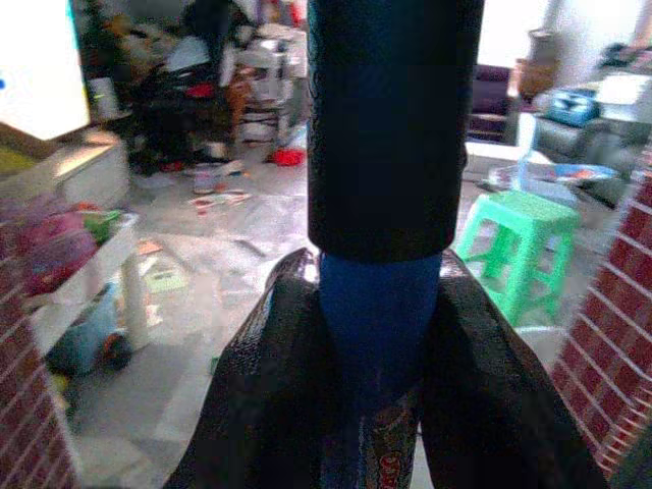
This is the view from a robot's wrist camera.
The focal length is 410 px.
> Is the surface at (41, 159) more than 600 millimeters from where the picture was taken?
Yes
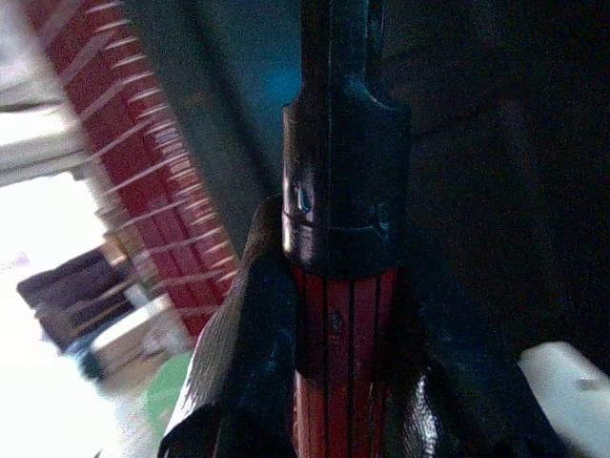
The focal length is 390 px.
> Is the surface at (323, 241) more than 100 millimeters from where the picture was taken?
No
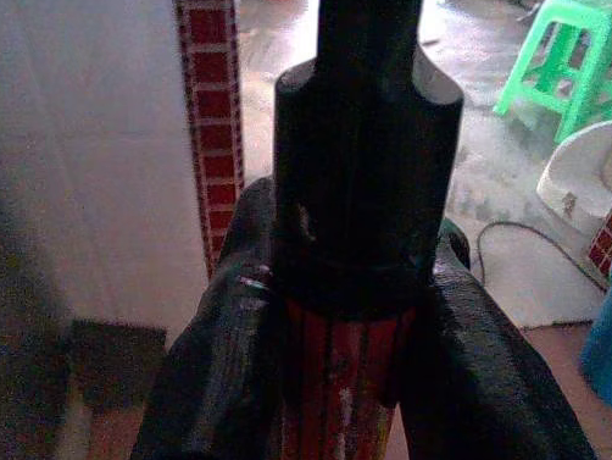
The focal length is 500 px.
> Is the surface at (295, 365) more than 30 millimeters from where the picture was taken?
Yes
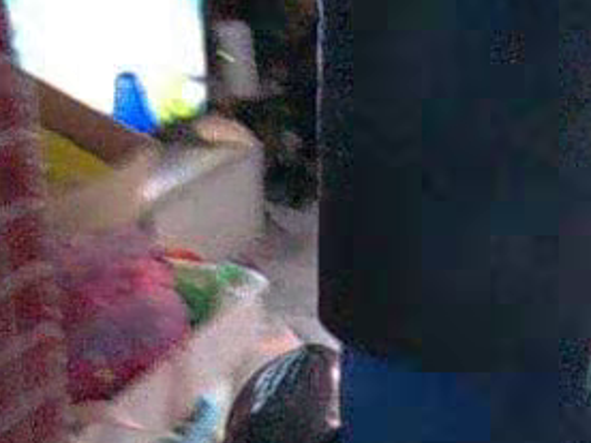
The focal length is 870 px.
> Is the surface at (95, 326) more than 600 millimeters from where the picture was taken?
Yes
